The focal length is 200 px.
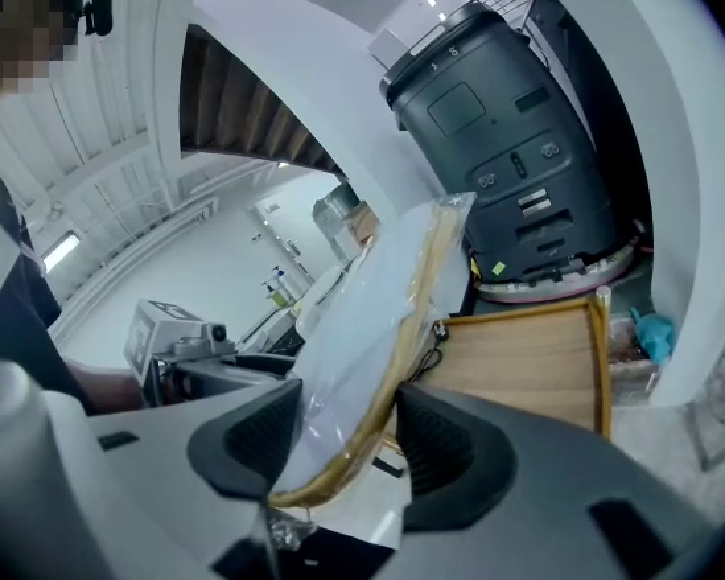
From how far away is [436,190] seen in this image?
3.166 ft

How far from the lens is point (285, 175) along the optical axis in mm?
3472

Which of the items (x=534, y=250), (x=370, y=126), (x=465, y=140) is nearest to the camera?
(x=465, y=140)

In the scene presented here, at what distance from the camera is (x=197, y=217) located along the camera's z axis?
2.42m

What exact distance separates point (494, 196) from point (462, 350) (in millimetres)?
549

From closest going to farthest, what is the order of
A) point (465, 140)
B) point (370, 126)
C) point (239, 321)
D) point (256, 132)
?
point (465, 140) → point (370, 126) → point (256, 132) → point (239, 321)

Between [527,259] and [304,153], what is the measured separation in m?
2.65

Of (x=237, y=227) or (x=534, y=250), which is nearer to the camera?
(x=534, y=250)

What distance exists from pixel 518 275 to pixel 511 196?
319mm

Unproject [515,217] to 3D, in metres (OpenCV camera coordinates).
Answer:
(0.534, -0.250, 0.580)

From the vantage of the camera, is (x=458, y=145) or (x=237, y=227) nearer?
(x=458, y=145)

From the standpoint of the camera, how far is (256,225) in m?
3.08

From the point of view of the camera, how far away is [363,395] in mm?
82

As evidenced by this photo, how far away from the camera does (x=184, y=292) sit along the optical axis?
7.549ft

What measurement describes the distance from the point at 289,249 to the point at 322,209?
1.60 meters

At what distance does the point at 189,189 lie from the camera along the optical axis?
1.96 meters

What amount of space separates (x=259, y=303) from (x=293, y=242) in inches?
48.27

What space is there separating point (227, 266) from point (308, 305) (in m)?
3.08

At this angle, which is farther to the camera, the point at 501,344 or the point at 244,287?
the point at 244,287

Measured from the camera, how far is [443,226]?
106mm

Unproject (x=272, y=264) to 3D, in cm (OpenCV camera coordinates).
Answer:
(-149.4, -42.0, 313.1)

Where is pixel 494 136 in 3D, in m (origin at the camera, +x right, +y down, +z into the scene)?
(0.414, -0.471, 0.466)

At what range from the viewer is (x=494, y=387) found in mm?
272
